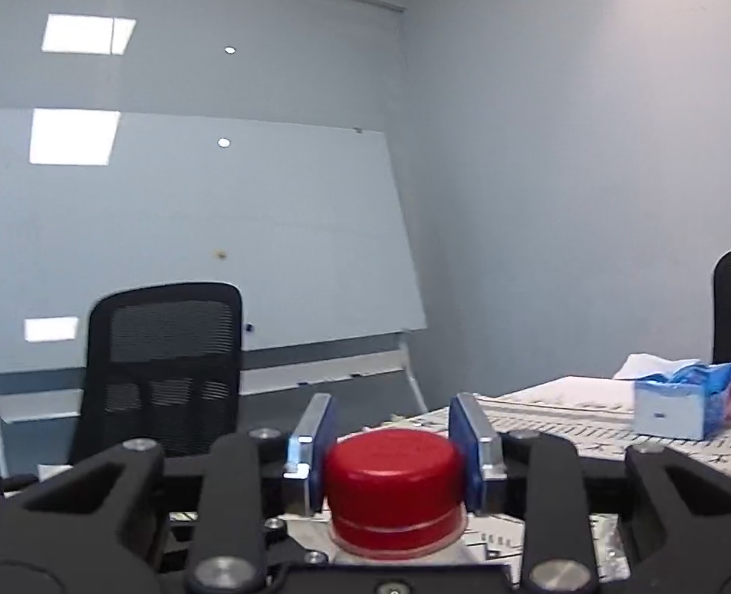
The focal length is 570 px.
The picture puts the spot at pixel 80,496 at a depth of 0.3 ft.
Measured in 3D, the distance from the spot at pixel 235,125 to the spot at pixel 255,351 is 3.0 ft.
Taking depth into account, the spot at pixel 80,496 and the spot at pixel 304,212 are 7.4 ft apart.
From the lens, the spot at pixel 235,125 is about 7.3 ft away.
The camera's distance to the spot at pixel 255,351 comes out to 7.0 ft.
Between the spot at pixel 617,409 and the spot at pixel 484,160, the nearer to the camera turns out to be the spot at pixel 617,409.
From the spot at pixel 617,409 to the spot at pixel 484,160 it is 5.6 ft.
